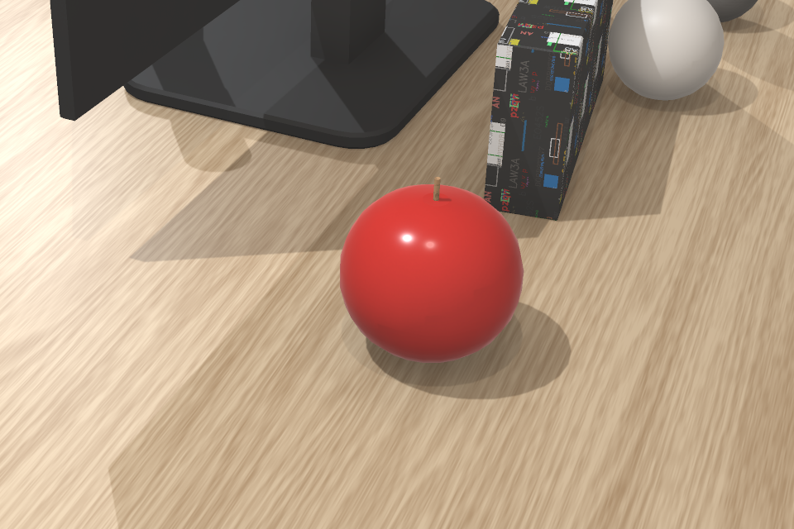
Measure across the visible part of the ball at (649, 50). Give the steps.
Real size ≈ 6.4 cm
Edges: (609, 50), (722, 50)
Size in the image = 722 - 609 = 113 px
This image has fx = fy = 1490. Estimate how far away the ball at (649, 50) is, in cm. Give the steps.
Depth = focal length * real size / size in the image = 1490 * 6.4 / 113 = 84.4 cm
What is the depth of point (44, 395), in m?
0.62
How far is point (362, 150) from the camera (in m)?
0.81
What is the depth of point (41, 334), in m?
0.65
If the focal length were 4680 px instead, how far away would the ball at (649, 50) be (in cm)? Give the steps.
Depth = focal length * real size / size in the image = 4680 * 6.4 / 113 = 265.1 cm
